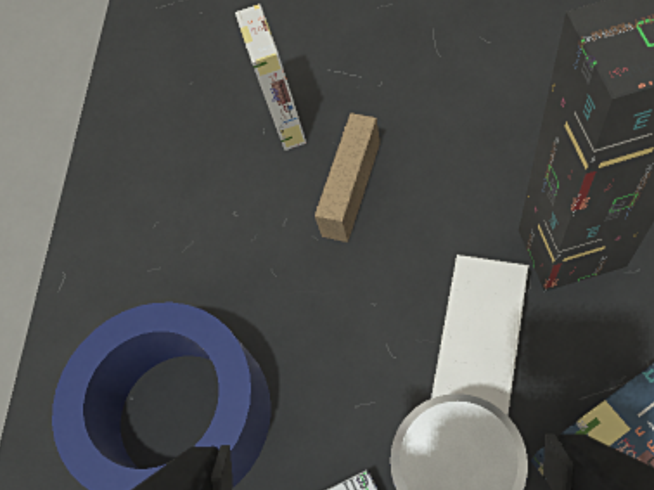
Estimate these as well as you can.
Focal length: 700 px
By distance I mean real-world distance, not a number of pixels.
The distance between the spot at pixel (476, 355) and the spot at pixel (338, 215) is 12.3 centimeters.
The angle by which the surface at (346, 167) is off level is 1°.
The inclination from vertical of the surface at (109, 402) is 0°.
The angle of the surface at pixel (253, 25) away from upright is 90°.
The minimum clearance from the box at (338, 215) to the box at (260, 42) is 3.3 centimeters.
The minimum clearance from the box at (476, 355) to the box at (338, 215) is 7.5 centimeters.
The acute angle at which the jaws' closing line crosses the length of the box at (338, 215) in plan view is 72°.
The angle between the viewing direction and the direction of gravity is 27°.
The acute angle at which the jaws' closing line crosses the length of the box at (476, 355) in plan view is 76°.
